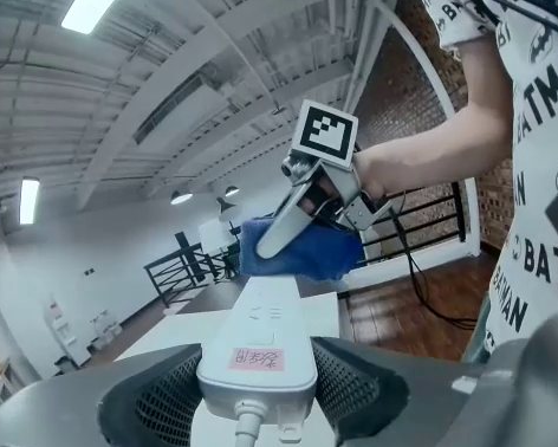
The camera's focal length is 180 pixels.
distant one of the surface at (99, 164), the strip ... The surface at (99, 164).
